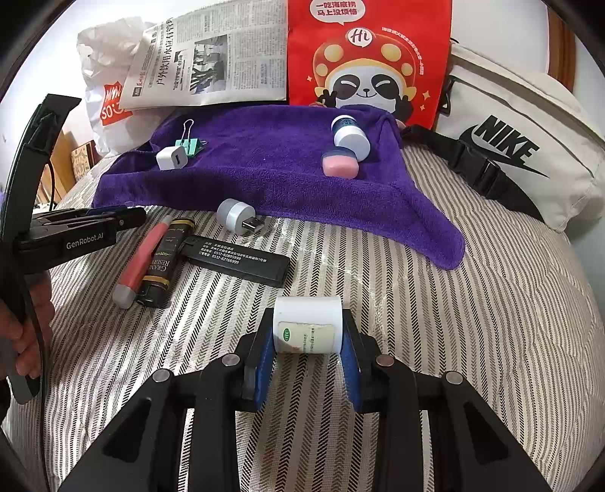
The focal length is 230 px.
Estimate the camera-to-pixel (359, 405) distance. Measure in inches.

That's 2.4 in.

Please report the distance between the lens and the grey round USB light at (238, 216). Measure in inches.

Maybe 6.1 in.

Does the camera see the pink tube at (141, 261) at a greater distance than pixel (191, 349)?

Yes

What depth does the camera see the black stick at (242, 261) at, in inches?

About 5.6 in from the camera.

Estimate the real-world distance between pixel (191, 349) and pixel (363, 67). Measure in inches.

Best guess: 14.3 in.

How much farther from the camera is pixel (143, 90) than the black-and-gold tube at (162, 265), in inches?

2.9 in more distance.

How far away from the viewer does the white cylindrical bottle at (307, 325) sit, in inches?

Approximately 3.8 in.

